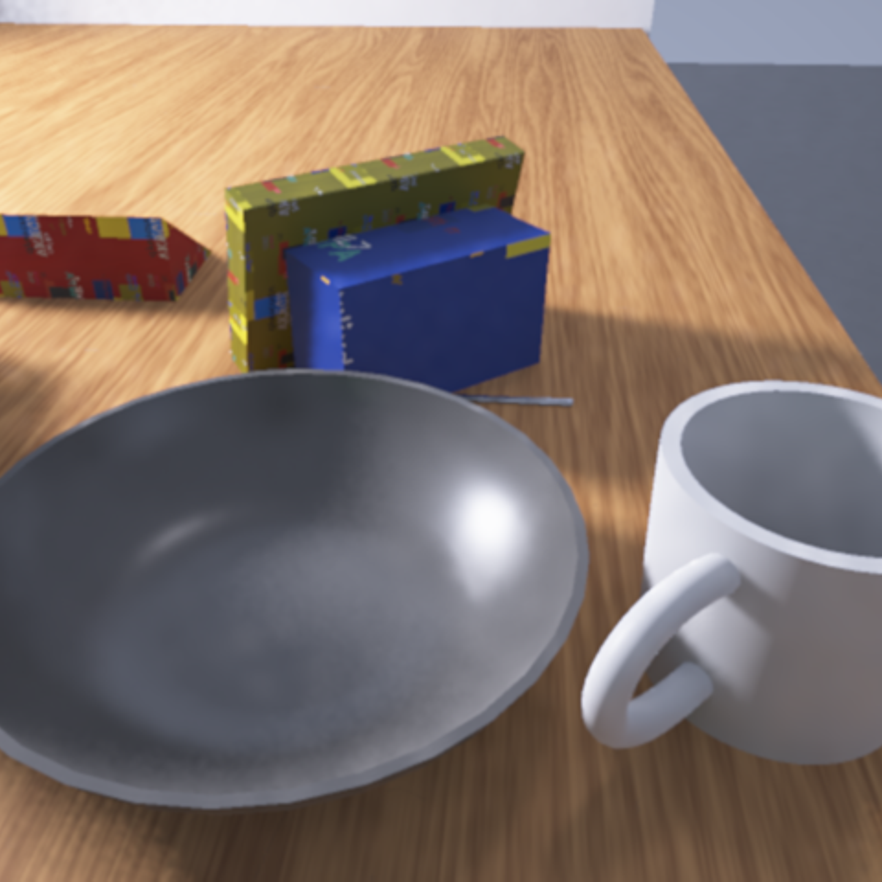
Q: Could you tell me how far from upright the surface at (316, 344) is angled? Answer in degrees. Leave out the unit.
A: 0
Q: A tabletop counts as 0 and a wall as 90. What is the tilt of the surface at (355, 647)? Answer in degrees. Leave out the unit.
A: 0
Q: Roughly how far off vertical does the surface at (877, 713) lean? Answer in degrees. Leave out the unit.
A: 3
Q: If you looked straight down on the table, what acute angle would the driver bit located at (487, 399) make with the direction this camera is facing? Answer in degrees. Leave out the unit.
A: 87
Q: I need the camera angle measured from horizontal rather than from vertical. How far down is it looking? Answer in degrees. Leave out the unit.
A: 34
